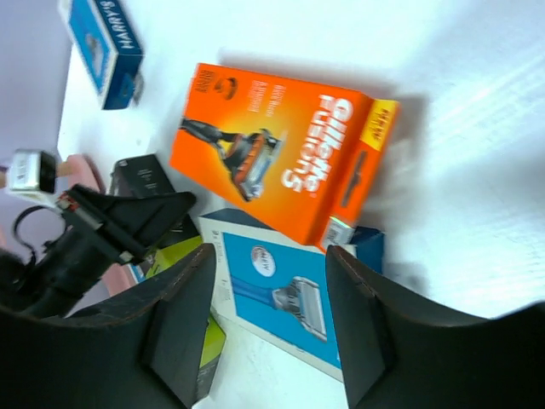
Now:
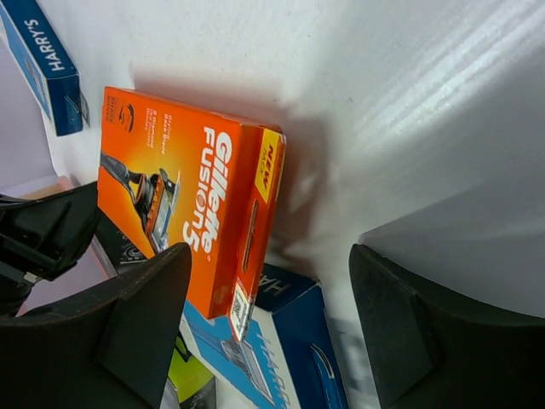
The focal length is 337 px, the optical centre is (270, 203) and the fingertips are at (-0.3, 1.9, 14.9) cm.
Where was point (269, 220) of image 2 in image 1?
[377, 164]
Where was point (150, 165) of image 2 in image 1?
[248, 126]
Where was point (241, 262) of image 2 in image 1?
[340, 200]
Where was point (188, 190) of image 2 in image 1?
[293, 144]
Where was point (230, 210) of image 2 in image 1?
[343, 157]
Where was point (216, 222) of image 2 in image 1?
[326, 167]
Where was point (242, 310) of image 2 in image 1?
[340, 235]
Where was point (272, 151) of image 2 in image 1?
[388, 113]
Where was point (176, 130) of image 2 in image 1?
[287, 98]
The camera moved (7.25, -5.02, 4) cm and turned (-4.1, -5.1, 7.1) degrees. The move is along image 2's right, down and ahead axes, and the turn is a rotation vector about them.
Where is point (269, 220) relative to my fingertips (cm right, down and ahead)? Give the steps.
In image 1: (377, 164)
Lens distortion: small
Corrected for the turn = (377, 164) rotated by (4.1, 5.1, -7.1) degrees = (405, 122)
Shift in x = 405 - 269 = 136 px
Pixels from centre = 405 - 270 = 135 px
Depth = (focal length * move right - pixels from centre * move ahead) / shift = (337 * 7.25 - 135 * 4) / 136 = (2443.25 - 540) / 136 = 1903.25 / 136 = 14.0 cm
Right of the camera = (x - centre x) * depth / focal length = (269 - 270) * 14.0 / 337 = 0.0 cm
Down from the camera = (y - centre y) * depth / focal length = (220 - 203) * 14.0 / 337 = 0.7 cm
From the fingertips = (right, down, depth) - fingertips = (0.0, 0.7, 14.0) - (-0.3, 1.9, 14.9) = (0.3, -1.2, -0.9) cm
Between the fingers? maybe
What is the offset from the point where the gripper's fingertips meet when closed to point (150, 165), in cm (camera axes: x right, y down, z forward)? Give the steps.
In image 1: (248, 126)
Lens distortion: small
Corrected for the turn = (248, 126) rotated by (4.1, 5.1, -7.1) degrees = (267, 102)
Shift in x = 267 - 150 = 117 px
Pixels from centre = 267 - 270 = -3 px
Depth = (focal length * move right - pixels from centre * move ahead) / shift = (337 * 7.25 - (-3) * 4) / 117 = (2443.25 - (-12)) / 117 = 2455.25 / 117 = 21.0 cm
Right of the camera = (x - centre x) * depth / focal length = (150 - 270) * 21.0 / 337 = -7.5 cm
Down from the camera = (y - centre y) * depth / focal length = (165 - 203) * 21.0 / 337 = -2.4 cm
From the fingertips = (right, down, depth) - fingertips = (-7.5, -2.4, 21.0) - (-0.3, 1.9, 14.9) = (-7.2, -4.3, 6.1) cm
Between the fingers? no
